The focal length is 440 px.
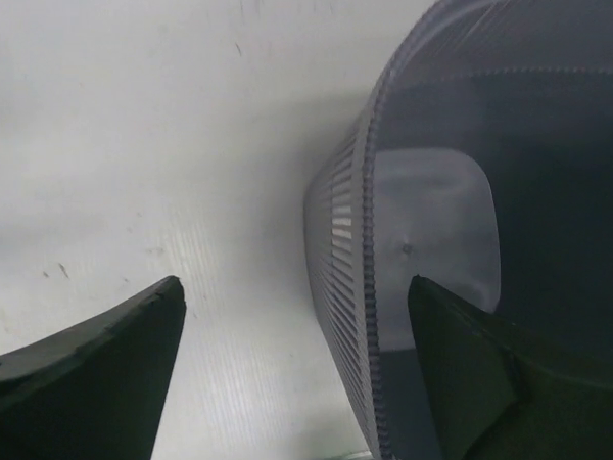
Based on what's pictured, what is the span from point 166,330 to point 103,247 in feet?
1.075

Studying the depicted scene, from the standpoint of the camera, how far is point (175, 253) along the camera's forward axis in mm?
425

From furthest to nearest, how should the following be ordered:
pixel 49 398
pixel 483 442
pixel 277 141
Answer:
1. pixel 277 141
2. pixel 483 442
3. pixel 49 398

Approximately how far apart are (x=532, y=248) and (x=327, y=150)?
0.696 ft

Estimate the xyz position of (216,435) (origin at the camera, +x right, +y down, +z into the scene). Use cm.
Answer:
(-9.1, 20.7, 43.1)

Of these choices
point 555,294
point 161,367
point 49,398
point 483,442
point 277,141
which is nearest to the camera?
point 49,398

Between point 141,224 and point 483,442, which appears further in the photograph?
point 141,224

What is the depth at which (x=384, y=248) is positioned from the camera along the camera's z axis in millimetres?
428

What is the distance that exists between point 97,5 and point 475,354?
1.528 feet

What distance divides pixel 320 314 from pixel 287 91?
225mm

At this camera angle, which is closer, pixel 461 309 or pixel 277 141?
pixel 461 309

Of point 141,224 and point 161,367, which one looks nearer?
point 161,367

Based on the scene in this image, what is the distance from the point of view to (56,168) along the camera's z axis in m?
0.406

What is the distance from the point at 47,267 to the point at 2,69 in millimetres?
190

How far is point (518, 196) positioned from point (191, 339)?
0.334 metres

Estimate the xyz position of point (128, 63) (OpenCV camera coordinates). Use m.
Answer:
(-0.173, -0.161, 0.415)

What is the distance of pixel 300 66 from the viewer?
441 millimetres

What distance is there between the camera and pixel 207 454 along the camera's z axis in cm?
43.0

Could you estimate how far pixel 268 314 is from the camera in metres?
0.441

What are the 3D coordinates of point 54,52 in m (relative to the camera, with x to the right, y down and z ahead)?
(-0.239, -0.168, 0.404)

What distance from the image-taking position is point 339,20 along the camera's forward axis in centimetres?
45.1

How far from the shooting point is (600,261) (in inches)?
12.74

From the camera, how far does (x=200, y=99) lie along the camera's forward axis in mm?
426
